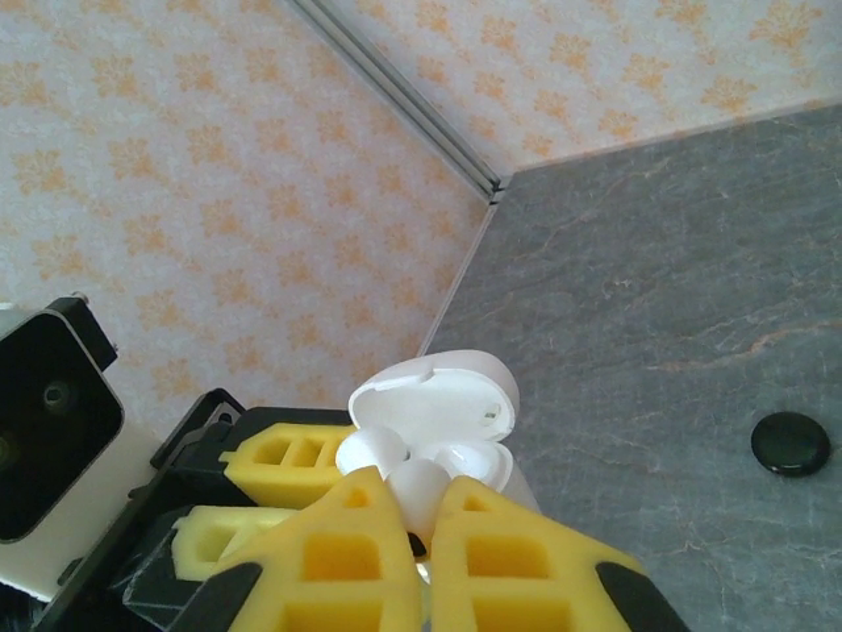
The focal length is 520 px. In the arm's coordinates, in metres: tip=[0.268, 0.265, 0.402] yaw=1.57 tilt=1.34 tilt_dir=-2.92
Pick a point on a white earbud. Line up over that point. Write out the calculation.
White earbud: pixel (378, 447)
Spot straight below the gripper: (428, 505)
Offset right in the image ≈ -0.014 m
Offset up in the image ≈ 0.017 m
Image right, in the arm's axes = (cos(yaw), sin(yaw)) = (cos(1.57), sin(1.57)) = (0.001, 1.000)
Image up, in the arm's axes = (-sin(yaw), cos(yaw)) = (-1.000, 0.001)
Move = offset right · image right + offset up · image up = -0.014 · (0.001, 1.000) + 0.017 · (-1.000, 0.001) = (-0.017, -0.014) m
Target = tip + move = (0.268, 0.265) + (-0.017, -0.014) = (0.251, 0.251) m
Length of the move = √((-0.017)² + (-0.014)²) = 0.022 m
Lined up already (within 0.02 m)? 0.022 ≥ 0.02, so no
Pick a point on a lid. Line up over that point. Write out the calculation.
Lid: pixel (449, 395)
Spot straight below the gripper: (428, 505)
Offset right in the image ≈ 0.000 m
Offset up in the image ≈ 0.028 m
Image right, in the arm's axes = (cos(yaw), sin(yaw)) = (cos(1.57), sin(1.57)) = (0.001, 1.000)
Image up, in the arm's axes = (-sin(yaw), cos(yaw)) = (-1.000, 0.001)
Move = offset right · image right + offset up · image up = 0.000 · (0.001, 1.000) + 0.028 · (-1.000, 0.001) = (-0.028, 0.000) m
Target = tip + move = (0.268, 0.265) + (-0.028, 0.000) = (0.240, 0.265) m
Length of the move = √((-0.028)² + 0.000²) = 0.028 m
Lined up already (within 0.02 m)? 0.028 ≥ 0.02, so no
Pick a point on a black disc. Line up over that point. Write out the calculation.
Black disc: pixel (791, 444)
Spot straight below the gripper: (428, 505)
Offset right in the image ≈ 0.030 m
Offset up in the image ≈ 0.161 m
Image right, in the arm's axes = (cos(yaw), sin(yaw)) = (cos(1.57), sin(1.57)) = (0.001, 1.000)
Image up, in the arm's axes = (-sin(yaw), cos(yaw)) = (-1.000, 0.001)
Move = offset right · image right + offset up · image up = 0.030 · (0.001, 1.000) + 0.161 · (-1.000, 0.001) = (-0.161, 0.030) m
Target = tip + move = (0.268, 0.265) + (-0.161, 0.030) = (0.107, 0.295) m
Length of the move = √((-0.161)² + 0.030²) = 0.164 m
Lined up already (within 0.02 m)? 0.164 ≥ 0.02, so no
